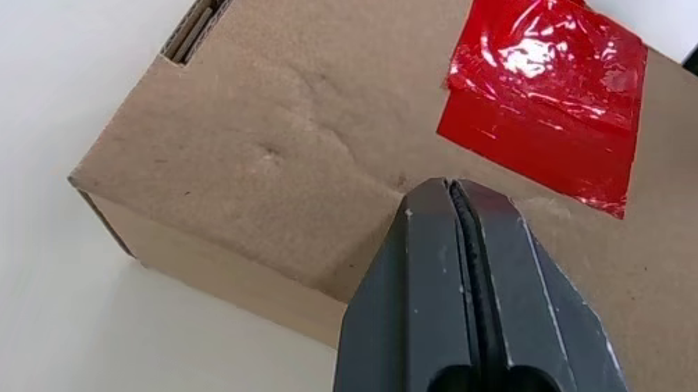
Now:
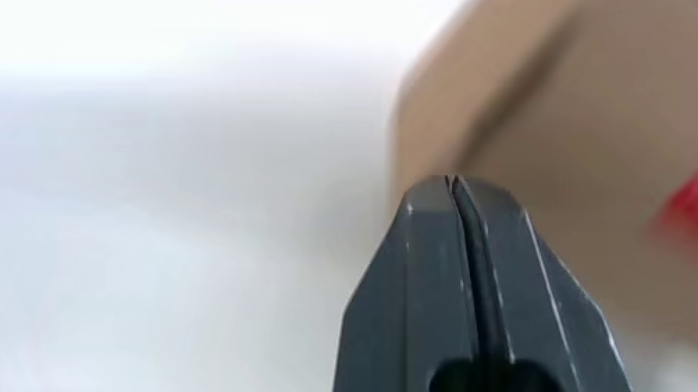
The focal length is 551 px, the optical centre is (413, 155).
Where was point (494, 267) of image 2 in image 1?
on the gripper
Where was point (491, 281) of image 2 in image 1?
on the gripper
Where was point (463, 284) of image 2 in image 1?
on the gripper
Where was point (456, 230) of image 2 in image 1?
on the gripper
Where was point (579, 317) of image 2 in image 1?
on the gripper
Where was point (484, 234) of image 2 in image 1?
on the gripper
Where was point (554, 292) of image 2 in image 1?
on the gripper
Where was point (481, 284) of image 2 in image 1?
on the gripper
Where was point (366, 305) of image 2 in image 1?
on the gripper
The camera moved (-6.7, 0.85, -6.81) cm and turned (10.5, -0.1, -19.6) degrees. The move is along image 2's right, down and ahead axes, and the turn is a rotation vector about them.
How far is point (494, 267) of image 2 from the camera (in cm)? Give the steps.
Match in image 1: it moves with the camera, so can't triangulate
Depth ≈ 6.4 cm
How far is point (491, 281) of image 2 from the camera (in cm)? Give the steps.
Match in image 1: it moves with the camera, so can't triangulate
Depth ≈ 6.3 cm
